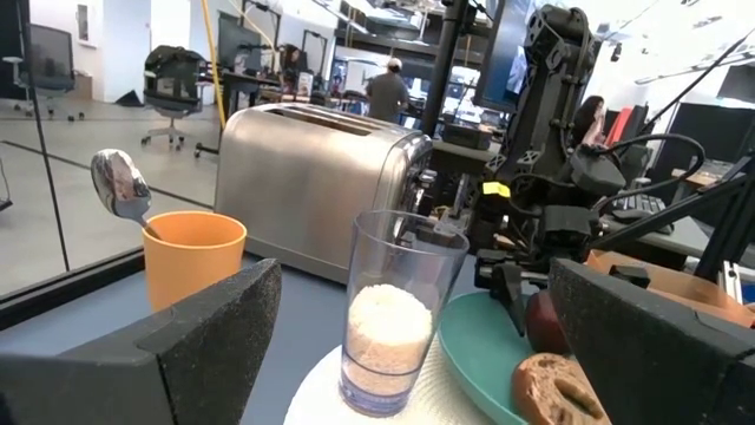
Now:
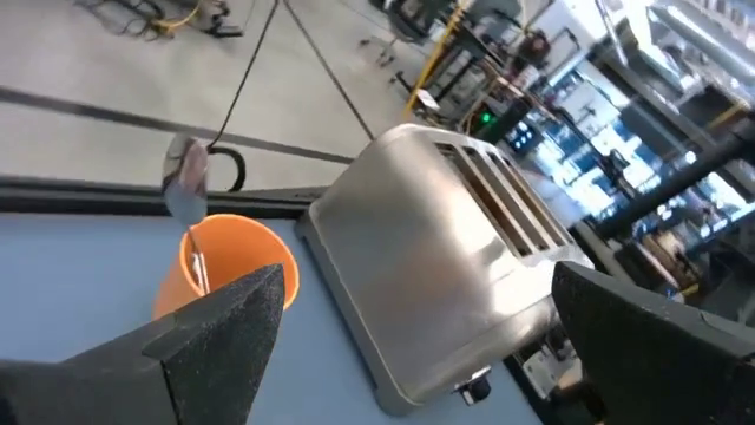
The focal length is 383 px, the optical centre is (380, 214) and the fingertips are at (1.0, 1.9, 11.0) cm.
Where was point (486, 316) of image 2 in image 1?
[371, 178]
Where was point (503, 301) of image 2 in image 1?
[372, 161]
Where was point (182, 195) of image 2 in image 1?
[125, 202]
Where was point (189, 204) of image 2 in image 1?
[133, 206]
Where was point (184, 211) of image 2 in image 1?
[132, 211]
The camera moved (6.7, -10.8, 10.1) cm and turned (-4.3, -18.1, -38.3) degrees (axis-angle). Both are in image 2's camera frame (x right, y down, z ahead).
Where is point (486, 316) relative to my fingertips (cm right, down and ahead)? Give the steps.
Same point in image 1: (371, 178)
Lens distortion: small
With the camera's turn undone = (371, 178) rotated by (4.3, 18.1, 38.3) degrees = (523, 191)
Disparity in y = 191 − 316 = -125 px
Pixels from centre = 191 − 214 = -23 px
Depth = (focal length × move down − pixels from centre × move ahead) ÷ disparity = (383 × (-10.8) − (-23) × 10.1) ÷ (-125) = (-4136.4 − (-232.3)) ÷ (-125) = -3904.1 ÷ (-125) = 31.2 cm
Right of the camera = (x − centre x) × depth ÷ focal length = (486 − 380) × 31.2 ÷ 383 = 8.6 cm
Down from the camera = (y − centre y) × depth ÷ focal length = (316 − 214) × 31.2 ÷ 383 = 8.3 cm
Offset = (right, down, depth) − fingertips = (8.6, 8.3, 31.2) − (1.0, 1.9, 11.0) = (7.6, 6.4, 20.2) cm
If I closed now, would that point be between the fingertips? no
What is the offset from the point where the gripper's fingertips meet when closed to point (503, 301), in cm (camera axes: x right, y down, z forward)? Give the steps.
Same point in image 1: (372, 161)
Lens distortion: small
With the camera's turn undone = (372, 161) rotated by (4.3, 18.1, 38.3) degrees = (536, 177)
Disparity in y = 177 − 301 = -124 px
Pixels from centre = 177 − 214 = -37 px
Depth = (focal length × move down − pixels from centre × move ahead) ÷ disparity = (383 × (-10.8) − (-37) × 10.1) ÷ (-124) = (-4136.4 − (-373.7)) ÷ (-124) = -3762.7 ÷ (-124) = 30.3 cm
Right of the camera = (x − centre x) × depth ÷ focal length = (503 − 380) × 30.3 ÷ 383 = 9.7 cm
Down from the camera = (y − centre y) × depth ÷ focal length = (301 − 214) × 30.3 ÷ 383 = 6.9 cm
Offset = (right, down, depth) − fingertips = (9.7, 6.9, 30.3) − (1.0, 1.9, 11.0) = (8.7, 5.0, 19.3) cm
If I closed now, would that point be between the fingertips? no
